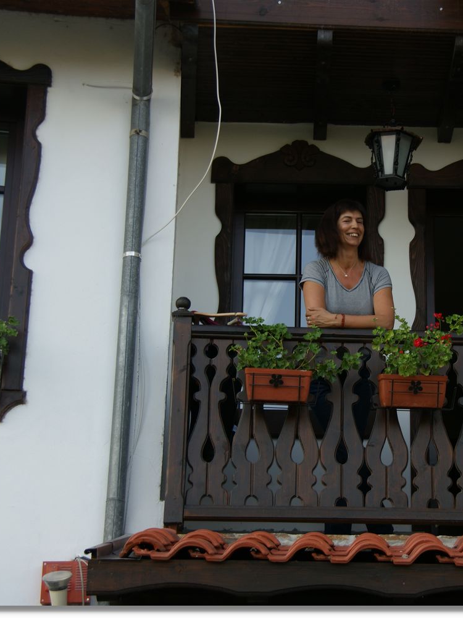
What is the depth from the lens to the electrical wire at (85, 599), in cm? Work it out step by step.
Edges: (80, 555), (87, 605)
True size parallel to the image plane ≈ 19.9 cm
Size in pixels = sqrt((87 - 80)^2 + (605 - 555)^2) = 50 px
Focal length ≈ 1530 px
Distance = focal length * true size / size in pixels = 1530 * 19.9 / 50 = 608.9 cm
